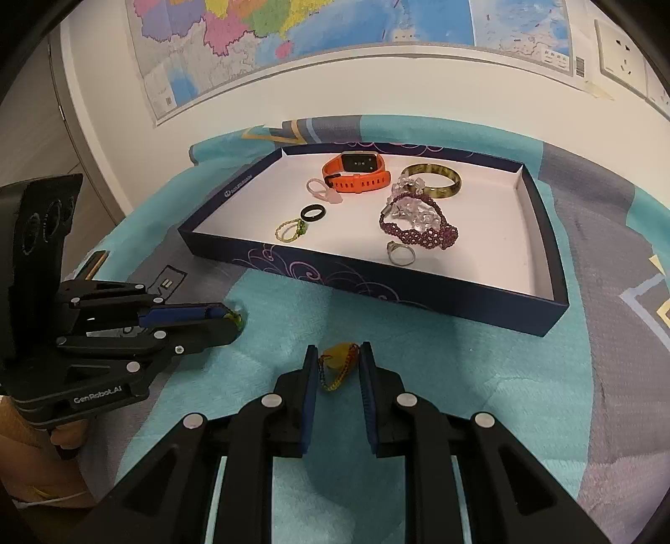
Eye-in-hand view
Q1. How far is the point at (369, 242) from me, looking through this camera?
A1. It's about 18.7 centimeters away.

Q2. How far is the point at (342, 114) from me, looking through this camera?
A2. It's about 32.5 centimeters away.

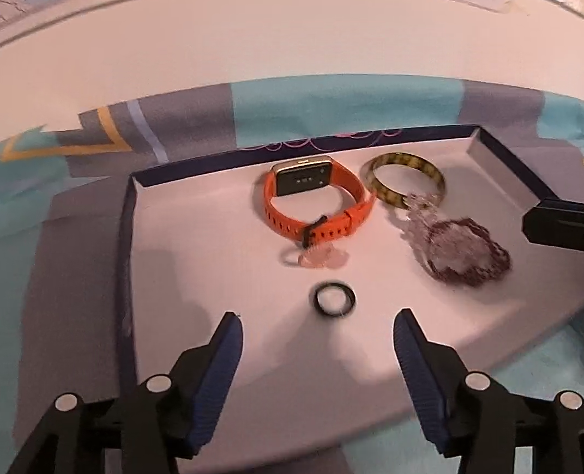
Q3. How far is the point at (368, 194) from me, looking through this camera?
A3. It's about 21.7 centimeters away.

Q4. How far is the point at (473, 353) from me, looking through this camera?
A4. It's about 15.2 centimeters away.

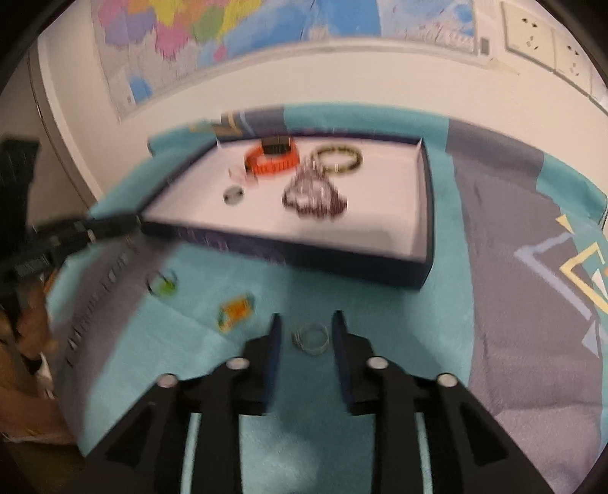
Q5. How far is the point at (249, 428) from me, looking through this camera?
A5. It's about 10.3 centimeters away.

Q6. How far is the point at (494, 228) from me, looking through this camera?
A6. It's about 15.8 centimeters away.

